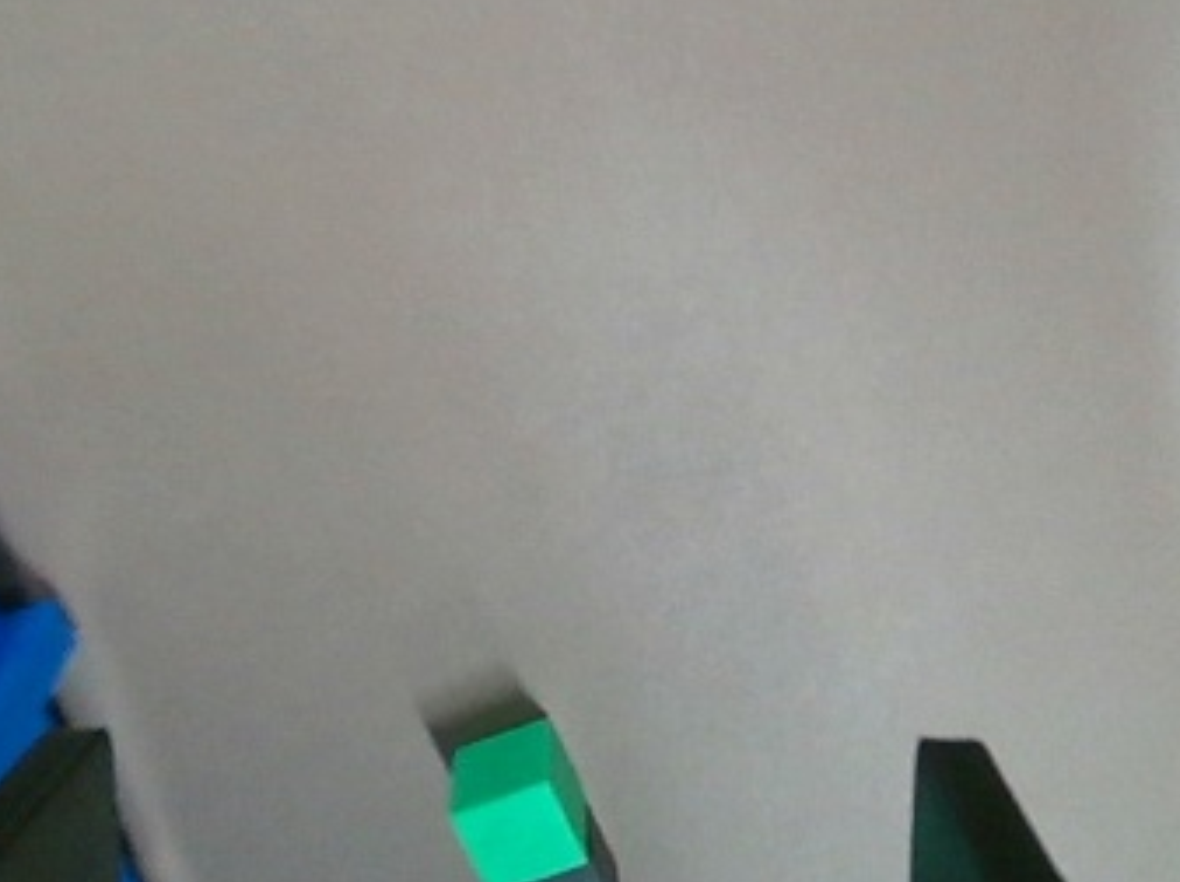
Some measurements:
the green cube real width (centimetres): 4
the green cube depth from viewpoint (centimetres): 43
